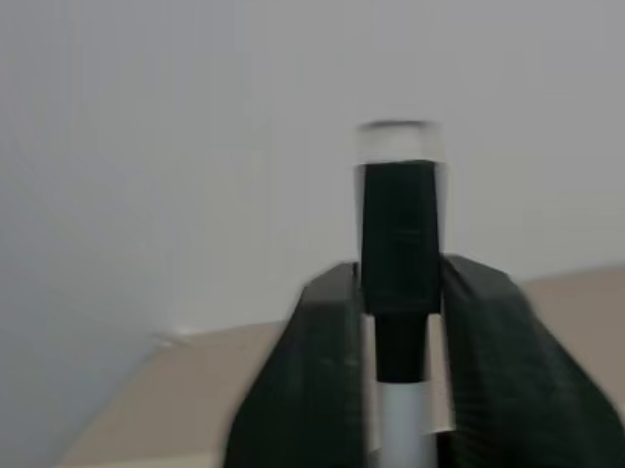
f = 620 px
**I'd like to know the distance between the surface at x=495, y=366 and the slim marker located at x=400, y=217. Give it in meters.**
About 0.032 m apart.

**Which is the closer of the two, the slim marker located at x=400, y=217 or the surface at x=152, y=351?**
The slim marker located at x=400, y=217 is nearer the lens.

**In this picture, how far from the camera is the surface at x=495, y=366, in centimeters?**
Maybe 6.7 cm.

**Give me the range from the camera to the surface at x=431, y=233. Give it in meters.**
It's 0.094 m away.

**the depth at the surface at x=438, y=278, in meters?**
Approximately 0.093 m.

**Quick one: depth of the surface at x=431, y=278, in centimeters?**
Roughly 9.2 cm.

